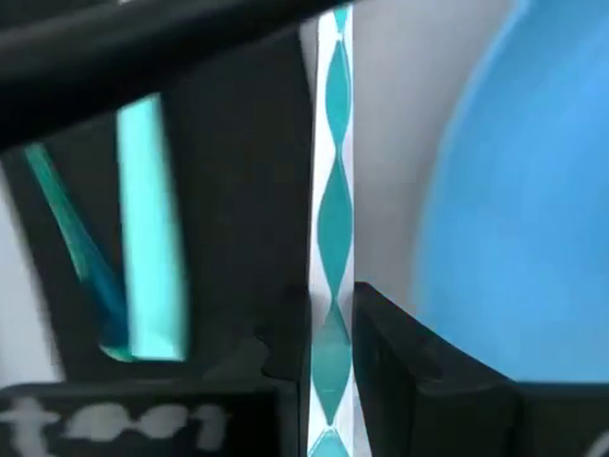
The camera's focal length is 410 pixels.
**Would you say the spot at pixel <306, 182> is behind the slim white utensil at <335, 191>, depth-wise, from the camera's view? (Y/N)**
Y

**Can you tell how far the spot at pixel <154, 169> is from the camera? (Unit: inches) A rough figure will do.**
Its depth is about 6 in.

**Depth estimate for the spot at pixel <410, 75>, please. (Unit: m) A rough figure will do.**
The depth is 0.15 m.

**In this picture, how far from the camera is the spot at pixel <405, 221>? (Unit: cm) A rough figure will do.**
Roughly 16 cm.

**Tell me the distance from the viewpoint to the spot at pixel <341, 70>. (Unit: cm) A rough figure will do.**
Roughly 11 cm.

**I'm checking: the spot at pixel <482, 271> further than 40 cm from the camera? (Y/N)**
N

